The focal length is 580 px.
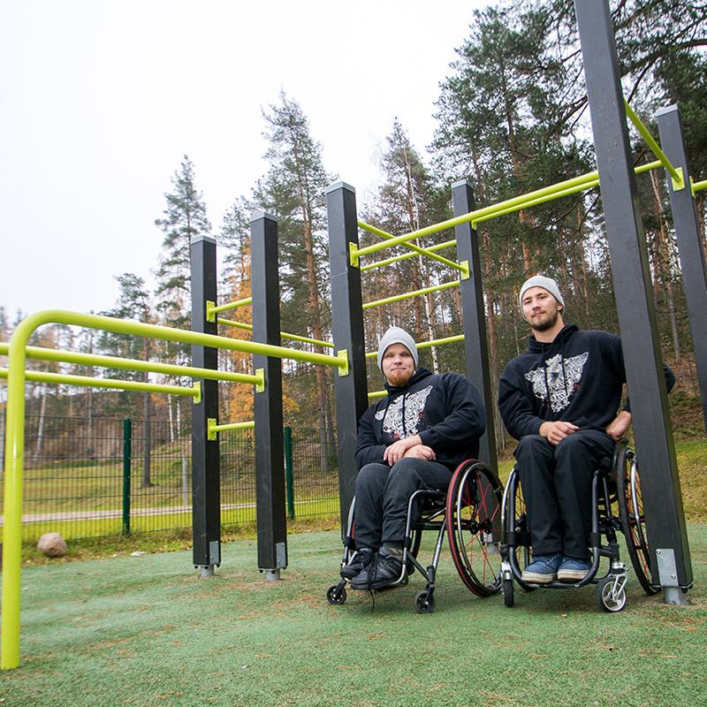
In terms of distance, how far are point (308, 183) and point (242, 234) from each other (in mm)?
2926

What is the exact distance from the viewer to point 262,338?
9.51ft

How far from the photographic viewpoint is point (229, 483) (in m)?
7.21

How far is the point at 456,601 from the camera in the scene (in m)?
2.06

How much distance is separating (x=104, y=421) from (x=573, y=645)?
5628 millimetres

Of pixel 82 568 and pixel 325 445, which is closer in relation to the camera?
pixel 82 568

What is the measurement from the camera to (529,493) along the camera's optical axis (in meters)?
1.87

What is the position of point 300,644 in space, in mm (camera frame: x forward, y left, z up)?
(1540, 143, -778)

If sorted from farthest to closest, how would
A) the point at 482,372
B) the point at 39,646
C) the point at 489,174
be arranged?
the point at 489,174, the point at 482,372, the point at 39,646

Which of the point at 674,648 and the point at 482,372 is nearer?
the point at 674,648

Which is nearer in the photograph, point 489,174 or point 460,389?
point 460,389

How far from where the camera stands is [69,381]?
2.42m

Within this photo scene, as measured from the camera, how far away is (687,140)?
720 cm

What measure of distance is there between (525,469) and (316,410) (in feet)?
47.2

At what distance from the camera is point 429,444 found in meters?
2.15

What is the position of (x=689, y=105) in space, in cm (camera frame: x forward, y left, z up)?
(709, -413, 305)

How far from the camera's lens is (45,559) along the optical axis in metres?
4.41

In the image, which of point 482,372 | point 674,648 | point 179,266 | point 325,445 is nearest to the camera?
point 674,648

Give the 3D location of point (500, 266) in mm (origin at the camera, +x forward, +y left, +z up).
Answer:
(11875, -3030, 1792)

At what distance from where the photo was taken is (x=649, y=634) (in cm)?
141

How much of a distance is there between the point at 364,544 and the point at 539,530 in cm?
58

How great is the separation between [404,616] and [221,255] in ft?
51.6

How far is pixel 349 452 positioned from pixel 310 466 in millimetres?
5341
